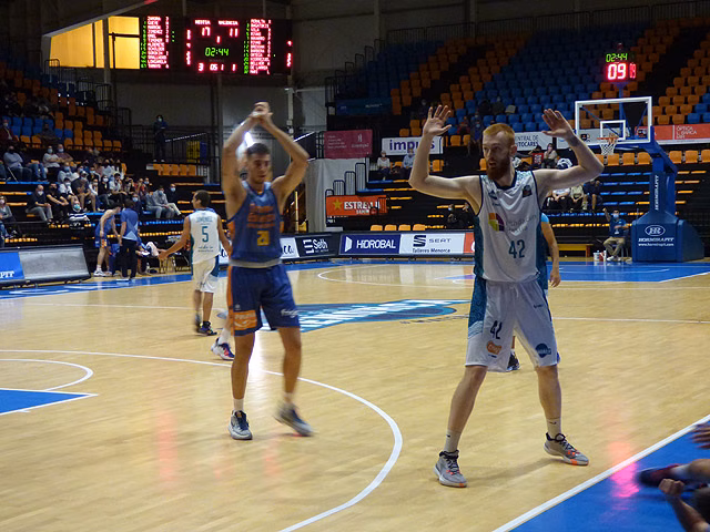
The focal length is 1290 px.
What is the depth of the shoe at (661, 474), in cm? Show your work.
Edges: (637, 481), (677, 474)
Real size parallel to the image plane ≈ 22.2 cm
Size in pixels = √((677 − 637)² + (481 − 474)²) = 41 px
Depth = focal length × real size ÷ size in pixels = 1290 × 22.2 ÷ 41 = 698.5 cm
